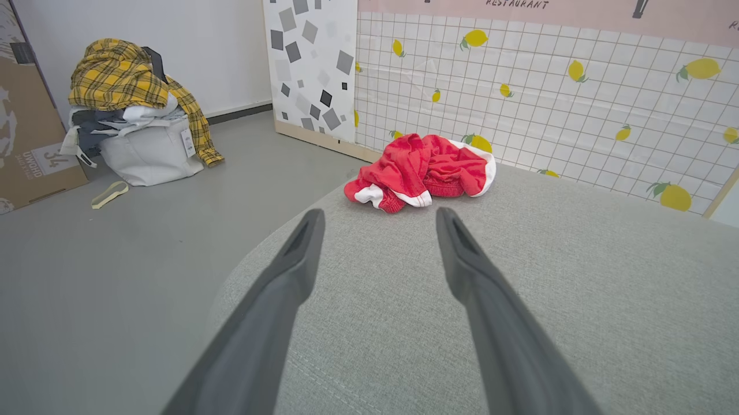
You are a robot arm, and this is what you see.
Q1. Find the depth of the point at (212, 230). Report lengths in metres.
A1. Approximately 0.916 metres.

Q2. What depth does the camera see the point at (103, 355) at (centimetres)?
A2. The depth is 56.7 centimetres.

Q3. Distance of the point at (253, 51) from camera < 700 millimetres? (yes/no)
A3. No.

